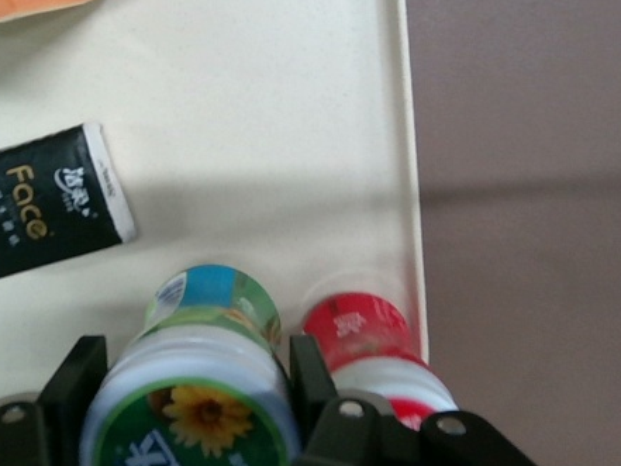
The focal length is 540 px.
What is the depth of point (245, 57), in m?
0.243
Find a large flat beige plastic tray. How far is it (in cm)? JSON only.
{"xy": [258, 83], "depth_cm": 24.5}
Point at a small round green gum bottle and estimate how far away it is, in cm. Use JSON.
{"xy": [189, 408], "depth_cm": 12.3}
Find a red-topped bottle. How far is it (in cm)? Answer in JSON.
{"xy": [365, 341], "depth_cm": 21.4}
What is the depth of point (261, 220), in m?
0.255
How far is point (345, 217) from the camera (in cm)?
25.2
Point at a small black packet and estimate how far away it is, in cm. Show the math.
Pixel: (31, 203)
Opposite edges: (16, 146), (52, 262)
Size in the image = sqrt((52 - 16)**2 + (262 - 146)**2) = 121 px
True size ~ 5.3 cm
Distance = focal length * true size / size in the image = 540 * 5.3 / 121 = 23.7 cm
